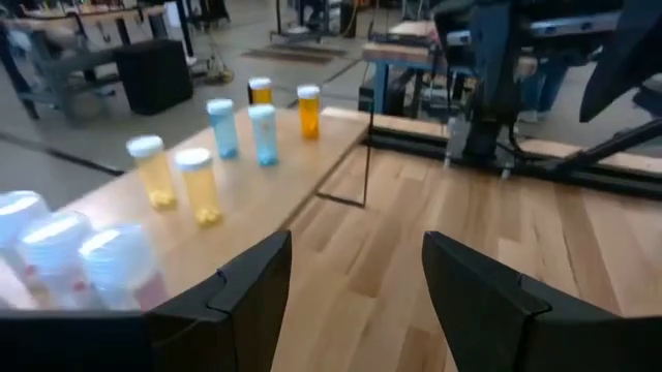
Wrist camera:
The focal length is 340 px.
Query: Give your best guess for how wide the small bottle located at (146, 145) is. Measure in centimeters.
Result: 2.4 cm.
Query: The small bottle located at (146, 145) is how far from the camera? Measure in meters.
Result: 0.278 m.
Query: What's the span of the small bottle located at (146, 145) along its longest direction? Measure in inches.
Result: 2.7 in.
